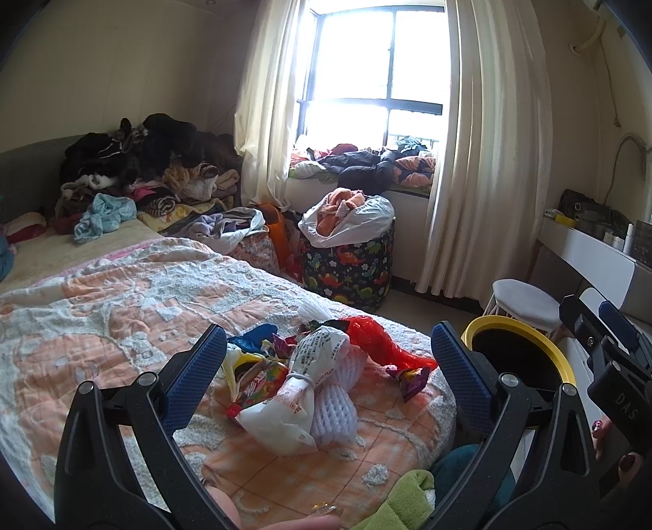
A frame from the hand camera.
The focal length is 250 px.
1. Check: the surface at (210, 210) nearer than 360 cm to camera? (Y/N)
Y.
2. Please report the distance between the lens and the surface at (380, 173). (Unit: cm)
142.0 cm.
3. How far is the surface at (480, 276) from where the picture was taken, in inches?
49.8 in.
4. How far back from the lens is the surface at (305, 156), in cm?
195.6 cm.
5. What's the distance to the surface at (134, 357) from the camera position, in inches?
10.4 in.
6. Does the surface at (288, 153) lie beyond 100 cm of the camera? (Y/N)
Y.
